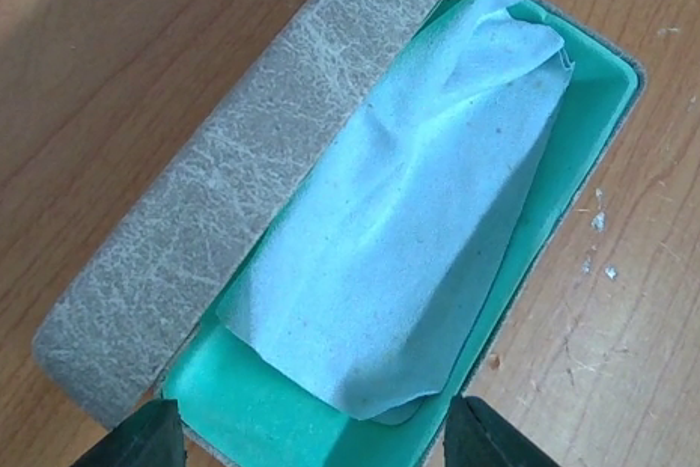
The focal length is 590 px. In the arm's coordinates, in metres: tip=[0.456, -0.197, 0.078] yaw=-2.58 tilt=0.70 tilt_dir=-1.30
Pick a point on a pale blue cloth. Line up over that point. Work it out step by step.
Pale blue cloth: at (408, 234)
Where the gripper would land: (256, 406)
Offset right in the picture ≈ 0.043 m
Offset up in the picture ≈ 0.047 m
Picture right, in the arm's axes = (cos(yaw), sin(yaw)) = (cos(-2.58), sin(-2.58)) = (-0.846, -0.533)
Picture up, in the arm's axes = (-sin(yaw), cos(yaw)) = (0.533, -0.846)
Move = offset right × picture right + offset up × picture up = 0.043 × (-0.846, -0.533) + 0.047 × (0.533, -0.846) = (-0.011, -0.063) m
Goal = tip + move = (0.456, -0.197) + (-0.011, -0.063) = (0.445, -0.260) m
Distance to move = √((-0.011)² + (-0.063)²) = 0.064 m
Already lined up (within 0.02 m)? 0.064 ≥ 0.02, so no
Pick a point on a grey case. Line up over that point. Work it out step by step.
Grey case: at (265, 128)
Where the gripper would land: (256, 406)
Offset right in the picture ≈ -0.009 m
Offset up in the picture ≈ 0.051 m
Picture right, in the arm's axes = (cos(yaw), sin(yaw)) = (cos(-2.58), sin(-2.58)) = (-0.846, -0.533)
Picture up, in the arm's axes = (-sin(yaw), cos(yaw)) = (0.533, -0.846)
Move = offset right × picture right + offset up × picture up = -0.009 × (-0.846, -0.533) + 0.051 × (0.533, -0.846) = (0.035, -0.038) m
Goal = tip + move = (0.456, -0.197) + (0.035, -0.038) = (0.491, -0.235) m
Distance to move = √(0.035² + (-0.038)²) = 0.052 m
Already lined up (within 0.02 m)? 0.052 ≥ 0.02, so no
